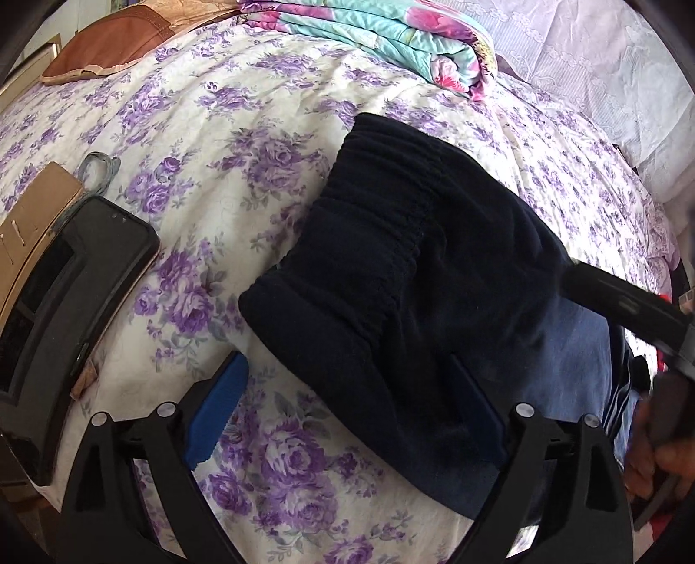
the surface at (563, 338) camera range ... 13 centimetres
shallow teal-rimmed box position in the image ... no shallow teal-rimmed box in view
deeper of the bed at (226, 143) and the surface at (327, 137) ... the surface at (327, 137)
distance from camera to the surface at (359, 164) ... 11 centimetres
